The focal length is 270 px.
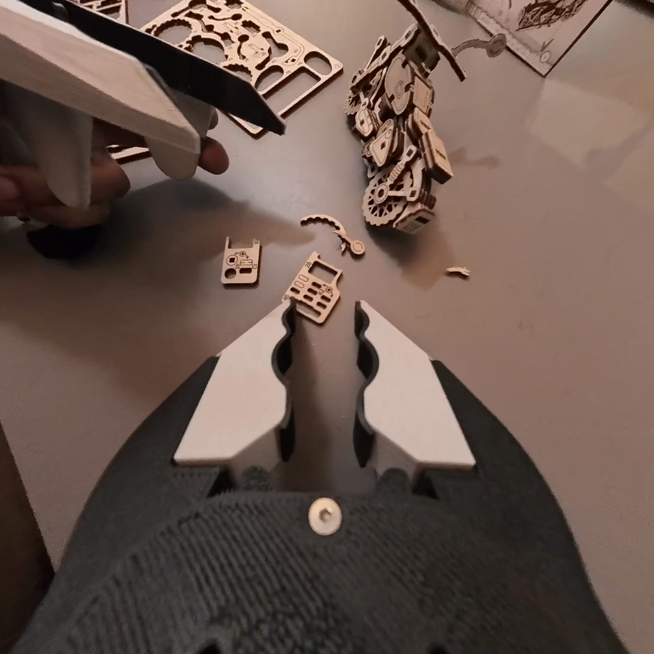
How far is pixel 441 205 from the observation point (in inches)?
6.74

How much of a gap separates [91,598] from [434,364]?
0.299 feet

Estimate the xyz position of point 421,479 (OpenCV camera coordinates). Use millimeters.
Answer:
(22, 36, 64)

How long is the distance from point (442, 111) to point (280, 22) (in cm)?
16.2

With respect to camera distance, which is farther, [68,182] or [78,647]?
[68,182]

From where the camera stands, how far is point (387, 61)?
0.153 meters

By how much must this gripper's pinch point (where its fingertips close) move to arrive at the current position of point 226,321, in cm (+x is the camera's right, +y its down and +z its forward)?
(-5.8, 1.1, 0.7)

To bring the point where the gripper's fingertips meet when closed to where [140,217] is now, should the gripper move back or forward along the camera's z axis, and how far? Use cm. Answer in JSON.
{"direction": "forward", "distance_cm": 3.1}

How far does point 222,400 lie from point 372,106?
0.620 ft

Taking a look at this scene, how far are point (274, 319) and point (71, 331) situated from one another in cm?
13.9

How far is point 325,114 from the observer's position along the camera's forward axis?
0.198 m

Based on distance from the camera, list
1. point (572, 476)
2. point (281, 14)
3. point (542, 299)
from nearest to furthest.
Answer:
point (572, 476) → point (542, 299) → point (281, 14)

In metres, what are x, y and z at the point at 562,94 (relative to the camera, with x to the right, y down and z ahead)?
(0.162, -0.160, 0.189)

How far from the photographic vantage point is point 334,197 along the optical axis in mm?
178

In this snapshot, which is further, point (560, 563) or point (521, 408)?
point (521, 408)

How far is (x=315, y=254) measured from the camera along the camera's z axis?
16.3 centimetres

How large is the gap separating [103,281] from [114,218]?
0.046m

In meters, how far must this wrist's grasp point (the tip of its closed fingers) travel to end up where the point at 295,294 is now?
0.019

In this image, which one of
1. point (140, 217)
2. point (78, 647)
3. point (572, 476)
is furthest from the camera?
point (140, 217)

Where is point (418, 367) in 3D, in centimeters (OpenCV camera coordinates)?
(3.0, 1.3, 9.0)

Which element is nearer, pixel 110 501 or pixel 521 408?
pixel 110 501

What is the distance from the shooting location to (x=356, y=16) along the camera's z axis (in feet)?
0.736

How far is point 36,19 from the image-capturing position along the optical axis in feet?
0.239

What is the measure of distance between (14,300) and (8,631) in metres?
0.169

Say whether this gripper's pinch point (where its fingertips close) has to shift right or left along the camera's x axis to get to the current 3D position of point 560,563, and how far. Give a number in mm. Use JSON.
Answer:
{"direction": "right", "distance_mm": 40}

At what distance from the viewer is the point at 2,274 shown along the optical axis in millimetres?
178

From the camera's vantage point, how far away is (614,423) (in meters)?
0.132
